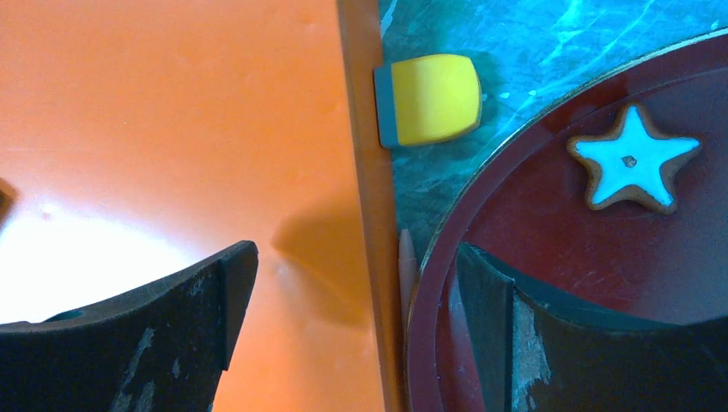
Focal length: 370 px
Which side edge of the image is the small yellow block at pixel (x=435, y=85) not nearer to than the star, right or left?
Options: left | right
right
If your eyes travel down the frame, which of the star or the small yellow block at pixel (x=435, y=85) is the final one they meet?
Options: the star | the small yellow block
the star
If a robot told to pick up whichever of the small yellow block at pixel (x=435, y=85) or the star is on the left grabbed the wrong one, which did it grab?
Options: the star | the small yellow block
the star
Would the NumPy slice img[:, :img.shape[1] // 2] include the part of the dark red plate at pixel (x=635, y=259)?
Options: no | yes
no
